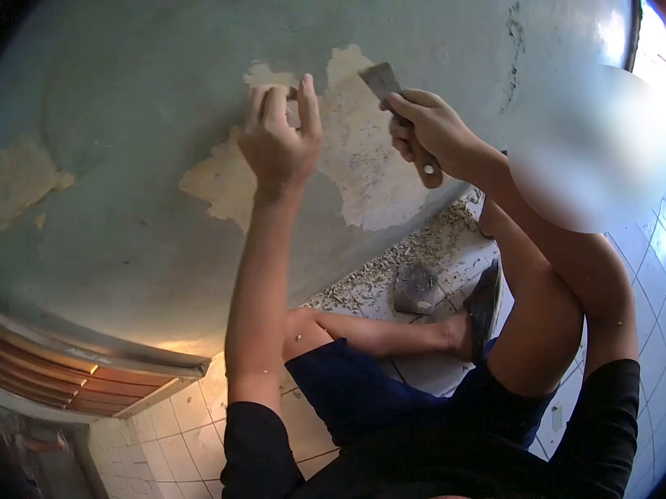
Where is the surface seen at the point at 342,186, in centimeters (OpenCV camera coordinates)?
(1.7, -11.4, 45.2)

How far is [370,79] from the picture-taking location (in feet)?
0.897

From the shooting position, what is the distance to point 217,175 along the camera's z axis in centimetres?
31.4

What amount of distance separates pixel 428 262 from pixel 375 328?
10.11 inches

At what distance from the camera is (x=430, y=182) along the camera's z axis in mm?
287

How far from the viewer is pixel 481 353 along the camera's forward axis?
44.9 cm

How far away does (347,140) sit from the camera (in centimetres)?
37.8

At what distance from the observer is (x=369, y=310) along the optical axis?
2.234 ft

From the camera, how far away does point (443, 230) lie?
70.7 cm

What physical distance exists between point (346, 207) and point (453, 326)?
36.2 cm

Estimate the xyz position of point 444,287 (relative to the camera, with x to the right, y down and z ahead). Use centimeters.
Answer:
(29.8, 10.2, 63.5)

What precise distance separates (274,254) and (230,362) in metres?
0.158

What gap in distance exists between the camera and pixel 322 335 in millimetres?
547

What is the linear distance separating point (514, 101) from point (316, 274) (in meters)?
0.713

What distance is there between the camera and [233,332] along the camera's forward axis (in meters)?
0.295

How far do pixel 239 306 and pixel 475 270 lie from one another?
0.606m

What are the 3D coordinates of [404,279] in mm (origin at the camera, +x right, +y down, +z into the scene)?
(193, 83, 676)

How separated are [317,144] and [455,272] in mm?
546

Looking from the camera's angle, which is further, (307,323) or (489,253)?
(489,253)
